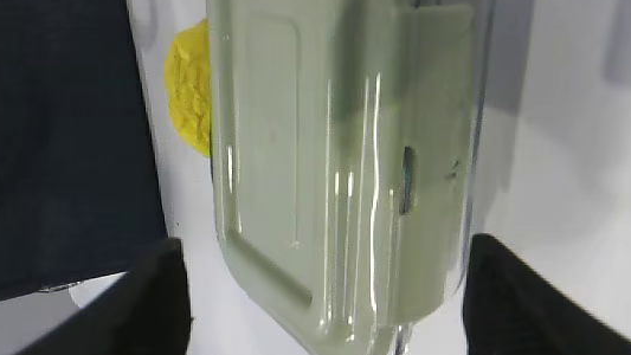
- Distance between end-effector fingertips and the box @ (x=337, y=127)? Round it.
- 4 cm.
